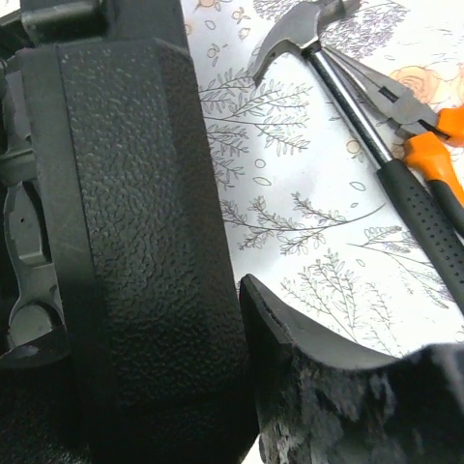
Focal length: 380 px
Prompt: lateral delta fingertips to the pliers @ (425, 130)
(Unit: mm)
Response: 123 mm right

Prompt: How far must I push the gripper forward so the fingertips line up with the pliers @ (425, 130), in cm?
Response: 9.0 cm

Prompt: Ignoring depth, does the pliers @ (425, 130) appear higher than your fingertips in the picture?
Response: yes

